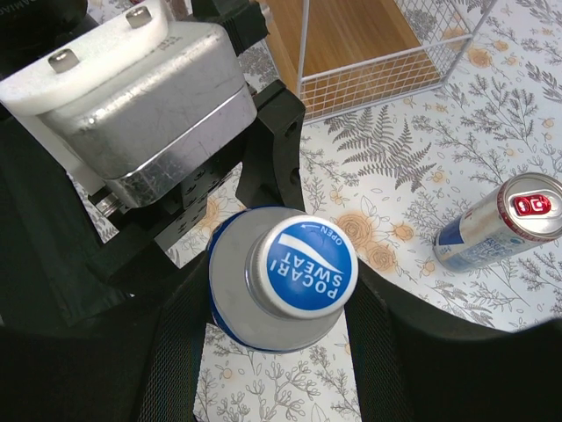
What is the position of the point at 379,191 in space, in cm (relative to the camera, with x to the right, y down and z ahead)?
(11.3, -2.7, 39.4)

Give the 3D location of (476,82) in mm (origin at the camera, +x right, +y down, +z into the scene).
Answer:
(252, -171, 441)

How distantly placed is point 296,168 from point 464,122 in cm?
34.2

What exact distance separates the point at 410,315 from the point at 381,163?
348 millimetres

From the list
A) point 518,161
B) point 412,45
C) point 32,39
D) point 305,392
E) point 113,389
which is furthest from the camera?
point 412,45

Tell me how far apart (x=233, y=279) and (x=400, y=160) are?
1.087ft

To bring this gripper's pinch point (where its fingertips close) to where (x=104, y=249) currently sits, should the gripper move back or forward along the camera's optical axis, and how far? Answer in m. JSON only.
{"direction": "back", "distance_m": 0.035}

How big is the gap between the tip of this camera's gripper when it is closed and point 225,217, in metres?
0.247

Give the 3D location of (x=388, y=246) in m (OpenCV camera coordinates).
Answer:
(0.116, 0.034, 0.373)

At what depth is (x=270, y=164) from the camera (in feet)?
0.525

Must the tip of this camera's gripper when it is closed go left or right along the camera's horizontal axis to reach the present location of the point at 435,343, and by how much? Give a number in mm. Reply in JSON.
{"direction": "right", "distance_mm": 27}

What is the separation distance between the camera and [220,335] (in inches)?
13.64

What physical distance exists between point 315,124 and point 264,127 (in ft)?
0.972

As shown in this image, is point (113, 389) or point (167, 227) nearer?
point (113, 389)

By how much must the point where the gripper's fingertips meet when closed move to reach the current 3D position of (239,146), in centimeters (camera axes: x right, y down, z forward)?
(-1.8, -5.1, 1.1)

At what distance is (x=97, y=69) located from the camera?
0.071m

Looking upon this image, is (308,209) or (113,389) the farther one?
(308,209)

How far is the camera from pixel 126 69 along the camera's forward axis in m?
0.072

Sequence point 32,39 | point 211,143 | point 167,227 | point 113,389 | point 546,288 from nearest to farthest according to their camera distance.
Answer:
point 113,389 → point 211,143 → point 32,39 → point 167,227 → point 546,288

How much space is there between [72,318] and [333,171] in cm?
32.3

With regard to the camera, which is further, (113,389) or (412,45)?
(412,45)

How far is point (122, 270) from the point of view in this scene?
0.115m

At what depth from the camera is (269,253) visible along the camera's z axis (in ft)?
0.305

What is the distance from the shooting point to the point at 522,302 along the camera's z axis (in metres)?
0.350

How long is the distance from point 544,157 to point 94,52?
19.02 inches

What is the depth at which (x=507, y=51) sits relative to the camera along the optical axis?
456mm

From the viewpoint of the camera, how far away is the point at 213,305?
0.434 feet
